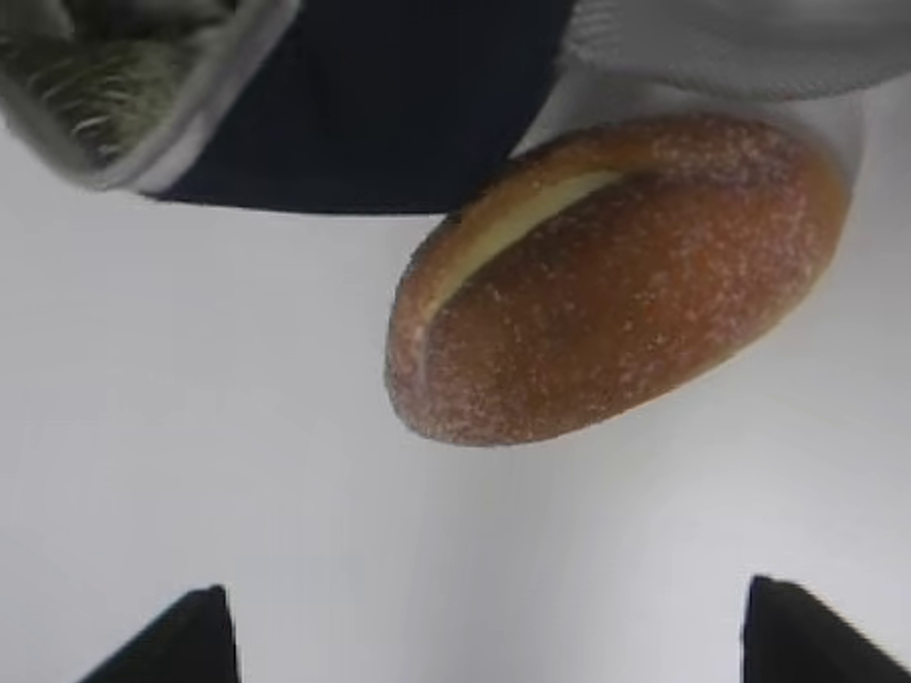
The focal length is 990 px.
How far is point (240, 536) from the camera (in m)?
0.322
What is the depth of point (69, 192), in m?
0.334
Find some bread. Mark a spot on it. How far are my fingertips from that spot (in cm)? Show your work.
Where the fingertips would meet: pixel (489, 654), depth ≈ 12.1 cm
Bread: pixel (635, 250), depth ≈ 20.4 cm
Forward = object depth − fingertip depth = 20.4 − 12.1 = 8.3 cm
Right of the fingertips ≈ 2.9 cm
Down from the fingertips ≈ -6.6 cm
Distance = √(forward² + right² + down²) = √(8.3² + 2.9² + (-6.6)²) = 11.0 cm
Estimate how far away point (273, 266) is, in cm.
30.8
